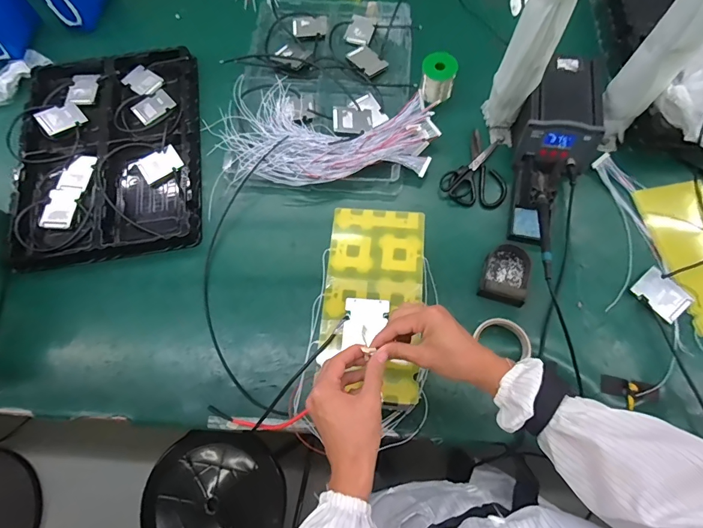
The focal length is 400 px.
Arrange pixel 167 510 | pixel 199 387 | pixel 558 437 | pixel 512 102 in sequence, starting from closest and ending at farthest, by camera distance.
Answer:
pixel 558 437 → pixel 199 387 → pixel 512 102 → pixel 167 510

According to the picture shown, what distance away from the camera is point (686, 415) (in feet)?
2.008

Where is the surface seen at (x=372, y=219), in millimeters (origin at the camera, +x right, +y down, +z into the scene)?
(31, -67, 600)

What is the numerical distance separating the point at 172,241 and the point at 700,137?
2.994ft

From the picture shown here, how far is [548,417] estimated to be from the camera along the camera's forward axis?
0.369 metres

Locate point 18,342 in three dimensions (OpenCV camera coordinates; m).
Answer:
(-0.587, 0.138, 0.699)

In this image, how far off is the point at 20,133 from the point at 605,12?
126.7cm

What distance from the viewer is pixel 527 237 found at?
2.309 ft

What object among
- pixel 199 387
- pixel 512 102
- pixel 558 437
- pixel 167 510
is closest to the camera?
pixel 558 437

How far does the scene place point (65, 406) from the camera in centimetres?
64.6

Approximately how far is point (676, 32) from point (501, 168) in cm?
30.7

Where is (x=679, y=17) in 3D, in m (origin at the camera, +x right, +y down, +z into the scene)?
(0.469, -0.353, 0.566)

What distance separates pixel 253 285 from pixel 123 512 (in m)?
1.185

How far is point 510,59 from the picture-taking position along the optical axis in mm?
665

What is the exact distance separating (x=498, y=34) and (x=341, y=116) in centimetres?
41.4

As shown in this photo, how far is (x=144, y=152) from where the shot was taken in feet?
2.618

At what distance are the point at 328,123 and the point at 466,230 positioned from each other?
1.159ft

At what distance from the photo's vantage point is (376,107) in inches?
32.54

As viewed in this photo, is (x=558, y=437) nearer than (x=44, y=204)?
Yes

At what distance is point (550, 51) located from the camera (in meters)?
0.624

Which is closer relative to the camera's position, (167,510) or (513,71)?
(513,71)

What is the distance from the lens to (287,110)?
0.823 meters
